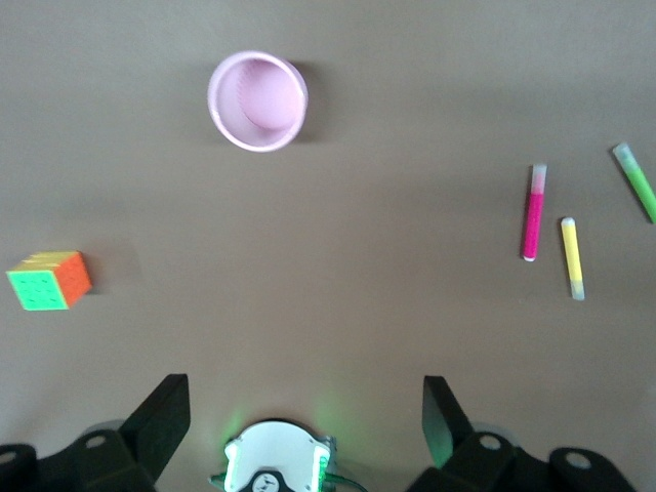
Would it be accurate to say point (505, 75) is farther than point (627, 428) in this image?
No

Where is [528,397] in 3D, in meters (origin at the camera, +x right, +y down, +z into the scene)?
(0.330, 0.245, 0.658)

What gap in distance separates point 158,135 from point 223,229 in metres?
0.140

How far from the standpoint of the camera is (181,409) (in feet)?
0.482

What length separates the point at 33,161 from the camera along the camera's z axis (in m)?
0.500

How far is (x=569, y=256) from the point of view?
1.756 ft

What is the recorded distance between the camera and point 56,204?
52.5 cm

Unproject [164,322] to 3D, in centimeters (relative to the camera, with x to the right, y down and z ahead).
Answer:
(-25.4, 11.0, 60.6)

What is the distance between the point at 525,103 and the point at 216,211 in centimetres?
40.2

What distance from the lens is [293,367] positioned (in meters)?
0.639

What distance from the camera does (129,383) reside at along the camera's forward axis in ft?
2.174

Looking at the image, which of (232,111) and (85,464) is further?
(232,111)

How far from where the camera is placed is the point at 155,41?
1.440 ft

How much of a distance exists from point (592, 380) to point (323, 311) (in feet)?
1.496

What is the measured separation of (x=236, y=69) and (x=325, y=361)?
0.438m

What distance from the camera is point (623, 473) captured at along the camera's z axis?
73.3 centimetres

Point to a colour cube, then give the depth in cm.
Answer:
[49, 280], 50.7 cm

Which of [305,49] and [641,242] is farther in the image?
[641,242]
